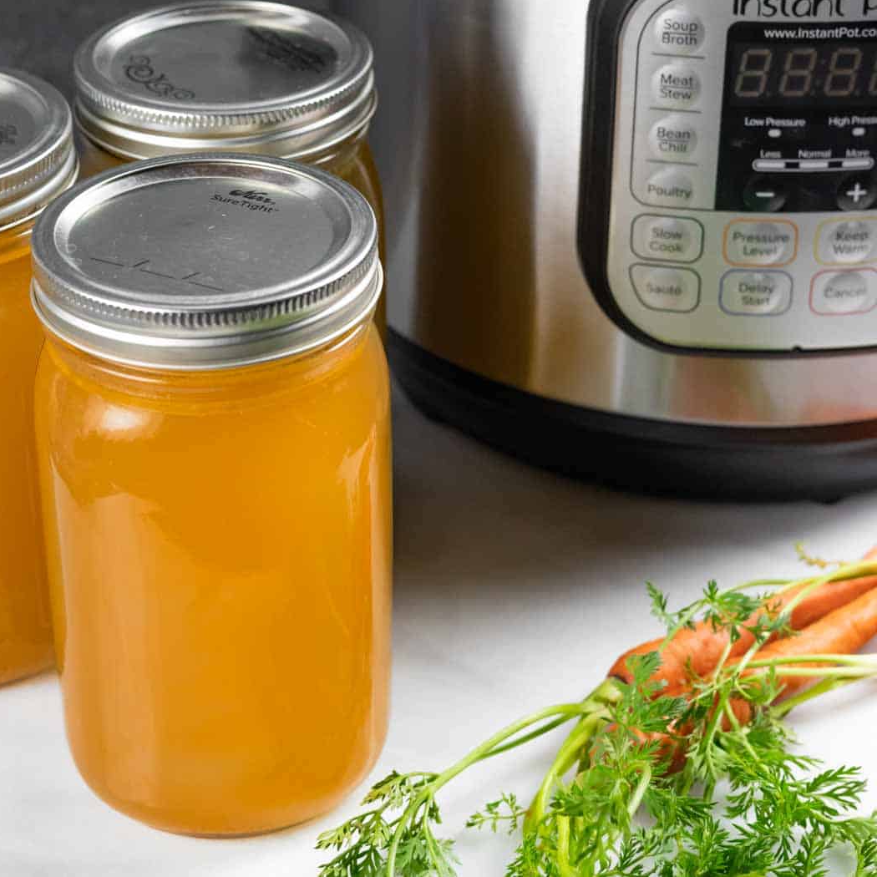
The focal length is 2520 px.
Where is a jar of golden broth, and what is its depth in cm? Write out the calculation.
Location: (218, 488)
Edges: (204, 160), (232, 829)
Size in the image = √((232 − 204)² + (829 − 160)²) = 670 px
Real size ≈ 17.7 cm
Distance from the camera = focal length × real size ÷ size in the image = 2520 × 17.7 ÷ 670 = 66.6 cm
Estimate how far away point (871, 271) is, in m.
0.756
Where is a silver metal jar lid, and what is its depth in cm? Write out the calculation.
Location: (205, 262)
Edges: (34, 270), (376, 253)
Size in the image = √((376 − 34)² + (270 − 253)²) = 342 px
Real size ≈ 8.9 cm
Distance from the camera = focal length × real size ÷ size in the image = 2520 × 8.9 ÷ 342 = 65.6 cm
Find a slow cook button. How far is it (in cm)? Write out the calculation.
Location: (667, 239)
Edges: (631, 233), (702, 243)
Size in the image = √((702 − 631)² + (243 − 233)²) = 72 px
Real size ≈ 2.1 cm
Distance from the camera = focal length × real size ÷ size in the image = 2520 × 2.1 ÷ 72 = 73.5 cm
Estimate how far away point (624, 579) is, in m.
0.794
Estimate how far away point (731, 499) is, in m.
0.820
